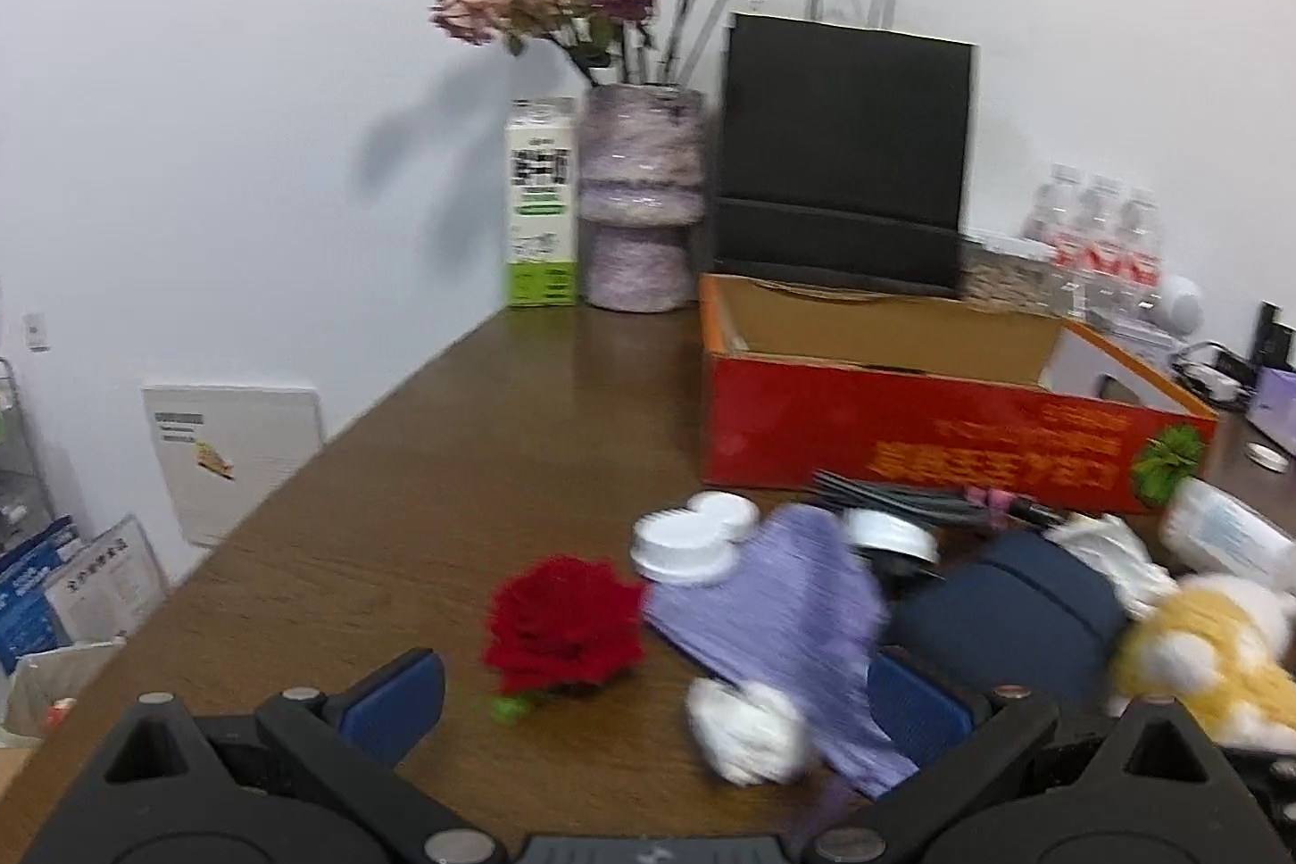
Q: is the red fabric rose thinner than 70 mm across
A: yes
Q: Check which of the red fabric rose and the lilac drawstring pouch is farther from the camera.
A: the lilac drawstring pouch
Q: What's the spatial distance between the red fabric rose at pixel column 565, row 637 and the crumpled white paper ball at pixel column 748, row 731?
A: around 66 mm
